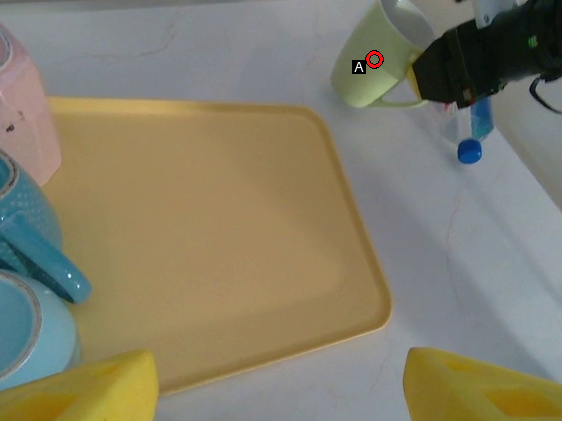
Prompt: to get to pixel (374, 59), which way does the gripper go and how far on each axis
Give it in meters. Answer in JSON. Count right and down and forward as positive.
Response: {"right_m": 0.103, "down_m": -0.062, "forward_m": 0.370}

